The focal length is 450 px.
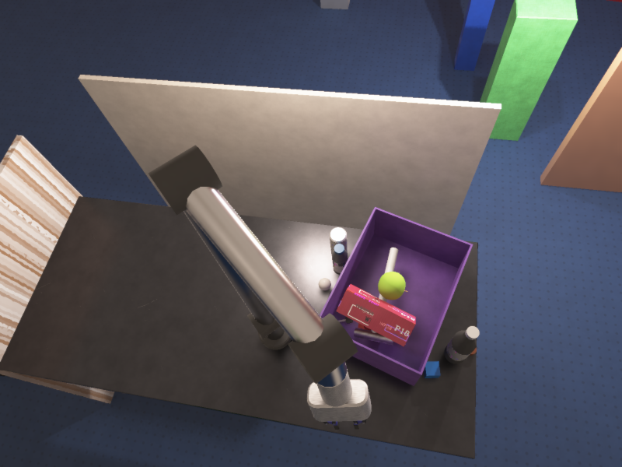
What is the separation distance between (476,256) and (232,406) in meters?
0.88

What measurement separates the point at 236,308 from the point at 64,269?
2.065ft

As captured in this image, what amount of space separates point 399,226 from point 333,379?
72.8 centimetres

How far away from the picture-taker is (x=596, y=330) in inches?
80.32

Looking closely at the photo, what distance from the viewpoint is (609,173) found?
7.308 feet

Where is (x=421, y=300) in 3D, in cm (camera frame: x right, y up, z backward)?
(33.8, -20.7, -139.6)

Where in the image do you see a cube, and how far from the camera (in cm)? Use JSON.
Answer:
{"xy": [431, 370], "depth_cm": 126.6}

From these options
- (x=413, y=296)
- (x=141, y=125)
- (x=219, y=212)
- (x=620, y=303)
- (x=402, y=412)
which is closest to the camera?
(x=219, y=212)

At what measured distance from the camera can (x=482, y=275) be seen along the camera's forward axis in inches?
86.73

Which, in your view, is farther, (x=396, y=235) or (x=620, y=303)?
(x=620, y=303)

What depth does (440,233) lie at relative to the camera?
51.66 inches

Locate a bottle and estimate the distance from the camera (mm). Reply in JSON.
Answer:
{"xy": [461, 345], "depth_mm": 1170}

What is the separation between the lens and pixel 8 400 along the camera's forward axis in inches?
83.49

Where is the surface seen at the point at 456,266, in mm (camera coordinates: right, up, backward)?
(459, -104, -1430)

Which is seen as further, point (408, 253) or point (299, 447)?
point (299, 447)

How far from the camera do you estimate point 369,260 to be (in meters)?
1.47

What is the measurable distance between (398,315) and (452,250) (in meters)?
0.30

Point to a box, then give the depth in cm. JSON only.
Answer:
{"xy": [377, 314], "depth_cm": 120.1}

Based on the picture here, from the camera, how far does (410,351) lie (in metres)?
1.33

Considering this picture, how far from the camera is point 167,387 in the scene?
4.406ft
